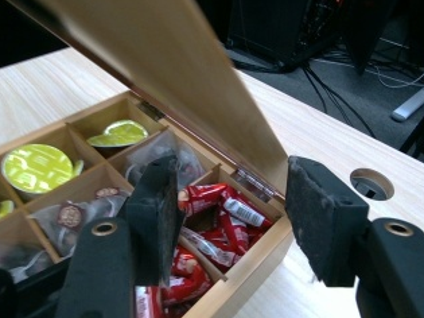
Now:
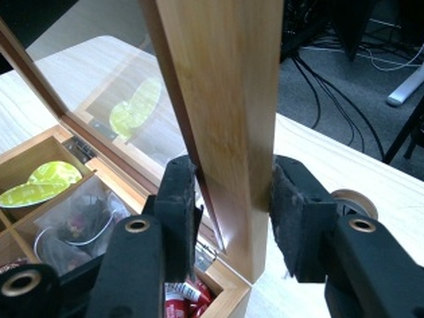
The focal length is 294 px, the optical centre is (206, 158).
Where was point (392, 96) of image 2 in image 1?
[397, 111]
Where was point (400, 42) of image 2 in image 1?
[407, 62]
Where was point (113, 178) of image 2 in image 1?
[185, 132]
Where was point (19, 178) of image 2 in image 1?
[97, 131]
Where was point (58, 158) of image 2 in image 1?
[127, 118]
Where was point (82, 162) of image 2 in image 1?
[155, 119]
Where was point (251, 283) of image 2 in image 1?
hidden
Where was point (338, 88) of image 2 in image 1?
[346, 100]
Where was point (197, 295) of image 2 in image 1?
[261, 220]
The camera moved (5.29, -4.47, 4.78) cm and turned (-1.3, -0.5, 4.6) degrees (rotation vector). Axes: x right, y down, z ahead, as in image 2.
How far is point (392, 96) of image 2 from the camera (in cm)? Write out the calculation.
Match in image 1: (397, 111)
Lens distortion: small
With the camera's turn undone = (397, 111) rotated by (1.3, 0.5, -4.6) degrees = (397, 88)
Disparity in y = 88 - 96 = -8 px, too small to triangulate
Depth by eye ≈ 141.3 cm
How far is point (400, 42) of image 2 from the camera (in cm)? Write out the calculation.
Match in image 1: (407, 62)
Lens distortion: small
With the camera's turn undone = (407, 62) rotated by (1.3, 0.5, -4.6) degrees = (404, 38)
Disparity in x = 404 - 400 = 4 px, too small to triangulate
Depth by eye ≈ 177.4 cm
